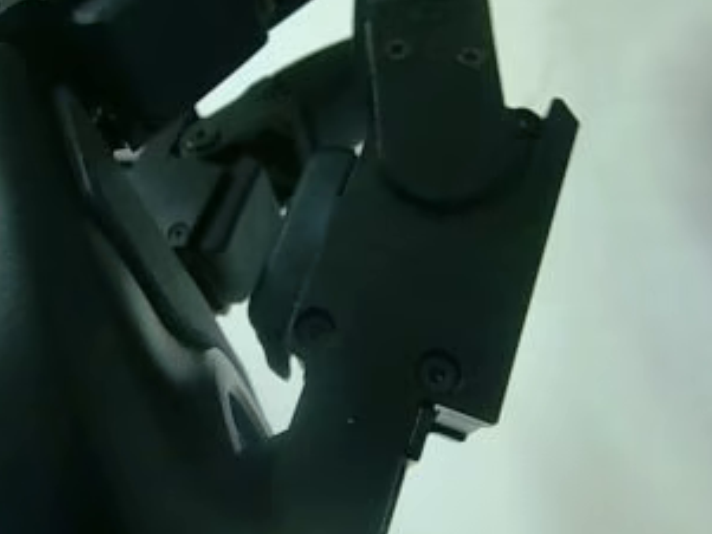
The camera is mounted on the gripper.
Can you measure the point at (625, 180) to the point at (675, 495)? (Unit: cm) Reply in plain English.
Around 6.1 cm, point to point.
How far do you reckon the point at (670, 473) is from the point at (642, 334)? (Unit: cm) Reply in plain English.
About 2.7 cm, straight-line.
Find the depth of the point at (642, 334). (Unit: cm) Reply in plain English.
Estimated at 14.7 cm.
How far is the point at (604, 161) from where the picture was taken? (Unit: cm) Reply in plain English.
15.4 cm.
